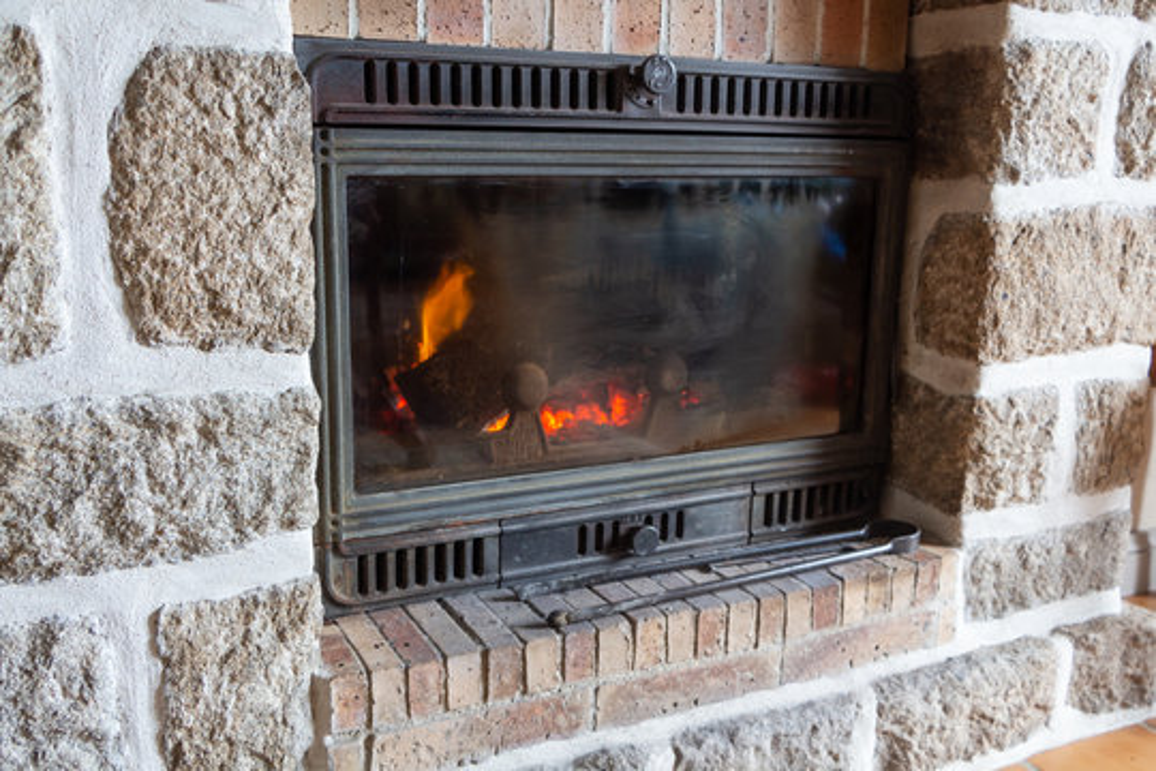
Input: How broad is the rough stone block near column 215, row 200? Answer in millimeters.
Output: ~189 mm.
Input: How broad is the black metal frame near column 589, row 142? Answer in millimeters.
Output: ~657 mm.
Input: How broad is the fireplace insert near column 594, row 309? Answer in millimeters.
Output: ~666 mm.
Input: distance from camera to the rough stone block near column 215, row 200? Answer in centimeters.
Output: ~152.4 cm.
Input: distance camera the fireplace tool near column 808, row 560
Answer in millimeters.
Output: ~1913 mm.
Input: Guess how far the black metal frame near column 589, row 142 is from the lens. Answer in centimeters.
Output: ~178.2 cm.
